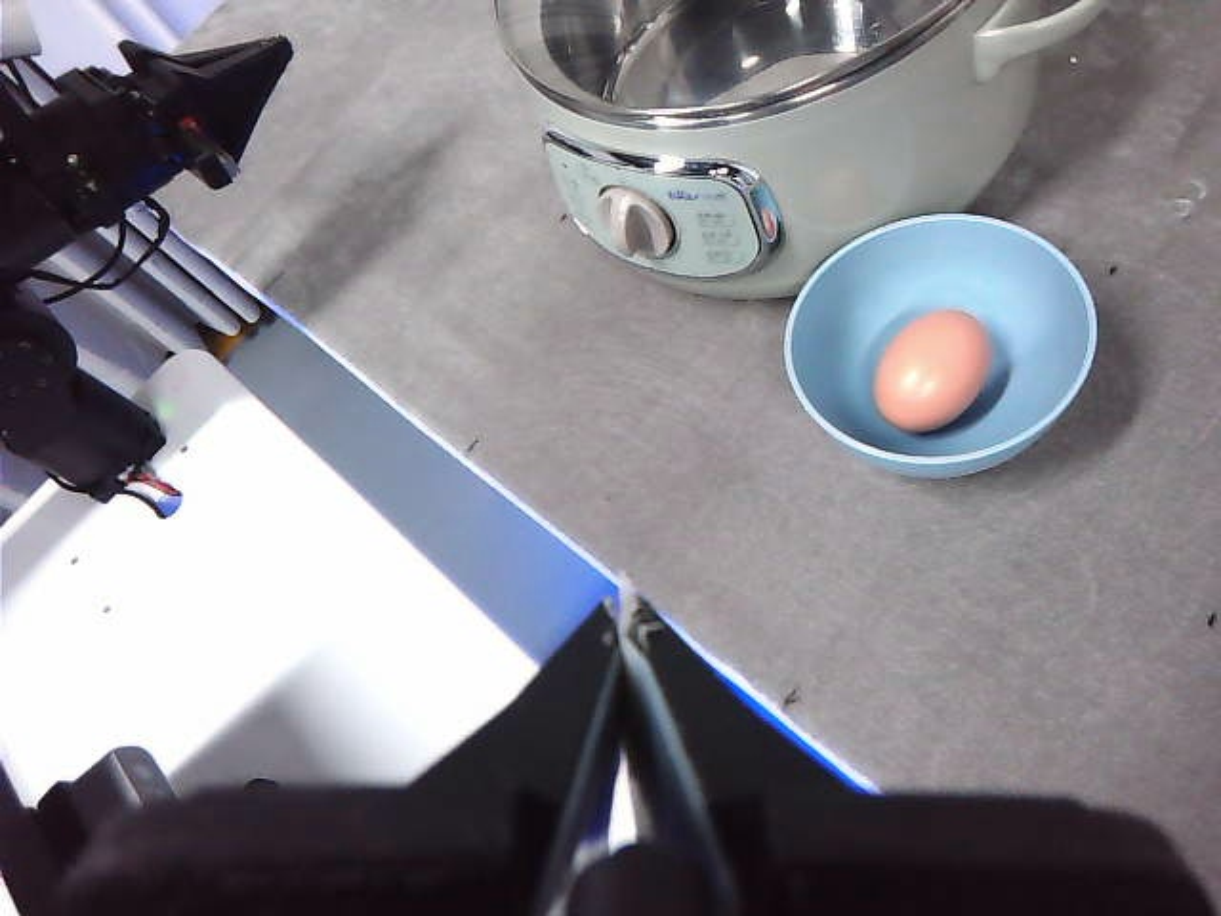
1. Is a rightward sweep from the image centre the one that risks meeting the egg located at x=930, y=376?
yes
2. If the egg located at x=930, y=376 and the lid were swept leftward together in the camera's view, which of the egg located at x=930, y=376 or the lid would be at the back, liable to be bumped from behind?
the egg
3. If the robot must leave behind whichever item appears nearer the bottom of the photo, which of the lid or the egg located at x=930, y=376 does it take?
the lid
